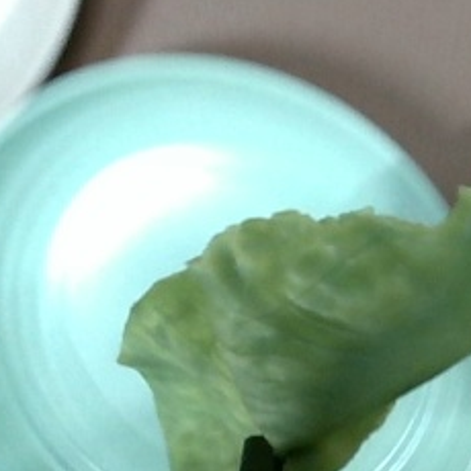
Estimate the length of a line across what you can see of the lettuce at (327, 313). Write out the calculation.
Real size ≈ 4.6 cm
Edges: (248, 221), (398, 396)
Size in the image = √((398 - 248)² + (396 - 221)²) = 230 px
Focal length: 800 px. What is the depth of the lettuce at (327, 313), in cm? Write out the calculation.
Depth = focal length · real size / size in the image = 800 · 4.6 / 230 = 16.0 cm
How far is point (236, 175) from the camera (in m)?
0.270
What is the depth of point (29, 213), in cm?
27.8
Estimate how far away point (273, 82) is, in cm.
25.3
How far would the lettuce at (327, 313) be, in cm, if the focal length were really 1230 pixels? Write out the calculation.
Depth = focal length · real size / size in the image = 1230 · 4.6 / 230 = 24.6 cm
